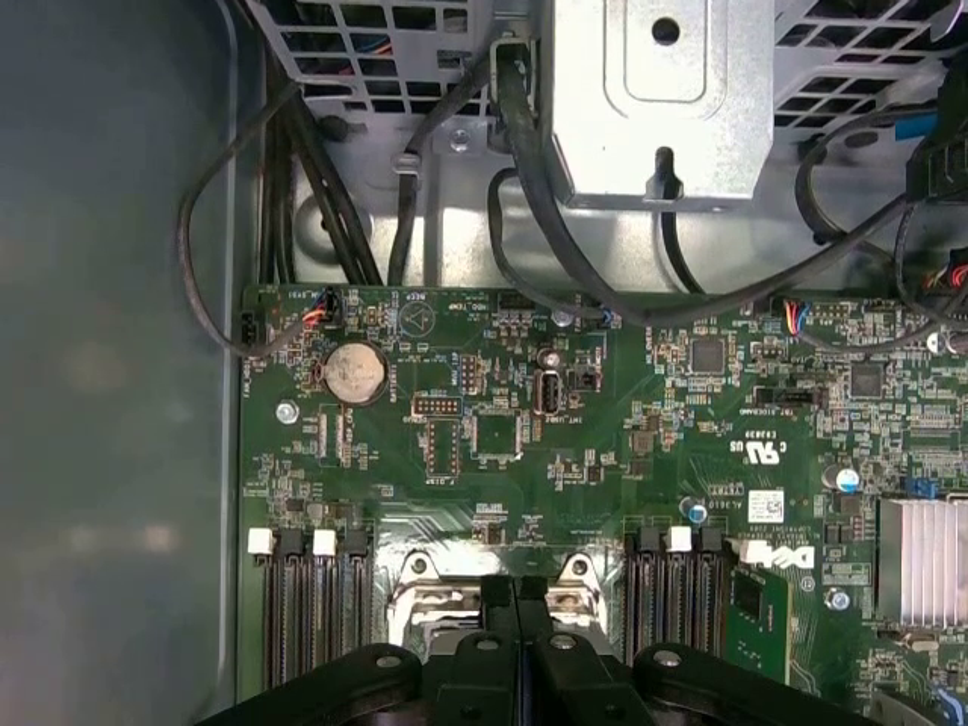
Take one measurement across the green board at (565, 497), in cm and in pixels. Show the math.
Real span ≈ 22.4 cm
Endpoints: (240, 490), (875, 504)
Span in pixels = √((875 - 240)² + (504 - 490)²) = 635 px
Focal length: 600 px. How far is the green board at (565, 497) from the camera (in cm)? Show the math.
Depth = focal length · real span / span in pixels = 600 · 22.4 / 635 = 21.2 cm
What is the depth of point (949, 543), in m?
0.202
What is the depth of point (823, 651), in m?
0.211
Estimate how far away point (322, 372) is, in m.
0.202
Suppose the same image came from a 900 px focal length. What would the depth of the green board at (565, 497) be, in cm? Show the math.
Depth = focal length · real span / span in pixels = 900 · 22.4 / 635 = 31.7 cm
